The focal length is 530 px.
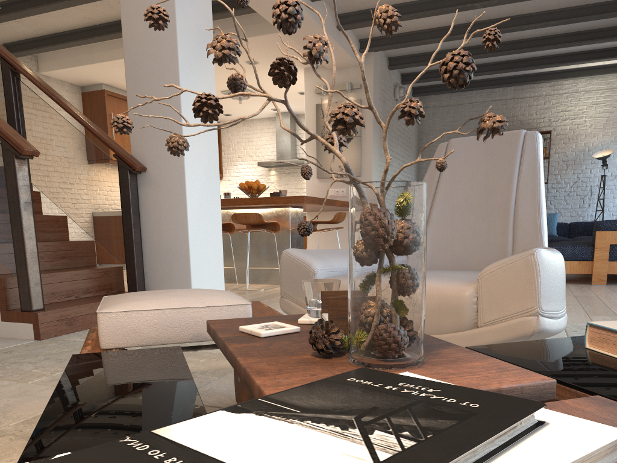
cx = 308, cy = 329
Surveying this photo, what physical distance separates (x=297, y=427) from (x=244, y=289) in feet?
16.4

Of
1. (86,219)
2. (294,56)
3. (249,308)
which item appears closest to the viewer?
(294,56)

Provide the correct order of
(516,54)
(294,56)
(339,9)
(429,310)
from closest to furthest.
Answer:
(294,56), (429,310), (339,9), (516,54)

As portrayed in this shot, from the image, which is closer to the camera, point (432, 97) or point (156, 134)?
point (156, 134)

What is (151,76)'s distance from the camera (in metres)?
3.54

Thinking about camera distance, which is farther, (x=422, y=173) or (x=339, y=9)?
(x=422, y=173)

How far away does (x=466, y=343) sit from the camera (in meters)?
1.62

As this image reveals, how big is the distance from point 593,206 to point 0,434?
9.99m

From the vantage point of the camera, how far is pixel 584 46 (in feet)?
24.1

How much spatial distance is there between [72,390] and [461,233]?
179 cm

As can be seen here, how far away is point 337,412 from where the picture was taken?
0.40m

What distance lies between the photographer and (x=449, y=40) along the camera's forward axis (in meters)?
6.58

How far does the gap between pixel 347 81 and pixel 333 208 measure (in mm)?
2039

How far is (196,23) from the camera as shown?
3606 millimetres

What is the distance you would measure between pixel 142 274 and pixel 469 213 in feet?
8.10

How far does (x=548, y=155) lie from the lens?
9.07m

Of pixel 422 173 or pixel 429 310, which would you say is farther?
pixel 422 173

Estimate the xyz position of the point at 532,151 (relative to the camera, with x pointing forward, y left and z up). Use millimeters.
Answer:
(2165, -923, 733)

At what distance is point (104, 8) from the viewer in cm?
583

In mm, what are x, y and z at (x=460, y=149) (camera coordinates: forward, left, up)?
(2365, -682, 811)

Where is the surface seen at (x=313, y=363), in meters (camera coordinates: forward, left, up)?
(0.84, -0.01, -0.06)

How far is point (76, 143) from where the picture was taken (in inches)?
150

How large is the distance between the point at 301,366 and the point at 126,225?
3269 mm
